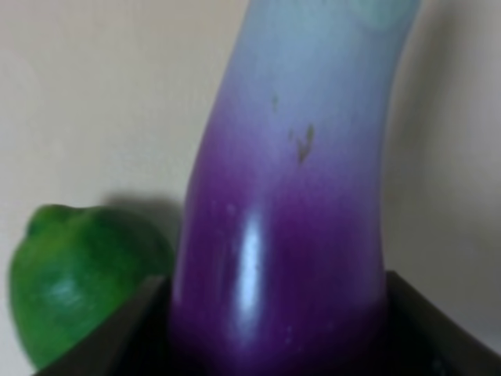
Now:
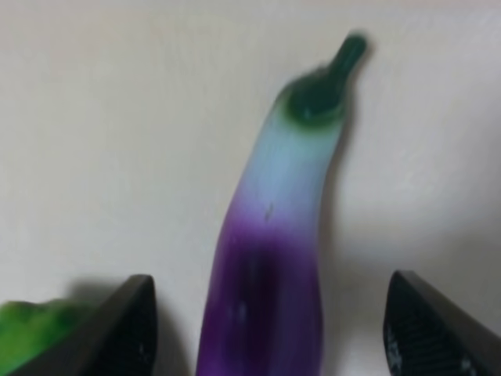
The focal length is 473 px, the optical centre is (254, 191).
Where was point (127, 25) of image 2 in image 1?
out of view
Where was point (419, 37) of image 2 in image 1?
out of view
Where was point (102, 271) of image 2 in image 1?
[130, 190]
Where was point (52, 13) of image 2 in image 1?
out of view
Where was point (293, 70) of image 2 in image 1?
out of view
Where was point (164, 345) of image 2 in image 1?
hidden
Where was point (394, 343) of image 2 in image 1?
on the gripper
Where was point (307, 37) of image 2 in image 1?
out of view
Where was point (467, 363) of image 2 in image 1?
on the gripper
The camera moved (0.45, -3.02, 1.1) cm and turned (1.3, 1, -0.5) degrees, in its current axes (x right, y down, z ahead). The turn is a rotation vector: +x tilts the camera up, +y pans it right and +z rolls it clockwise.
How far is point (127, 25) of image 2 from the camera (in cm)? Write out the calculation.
Same point in image 1: out of view, so can't triangulate
Estimated depth ≈ 18.2 cm
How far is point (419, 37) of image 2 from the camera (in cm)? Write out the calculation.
Same point in image 1: out of view, so can't triangulate
Estimated depth ≈ 17.5 cm
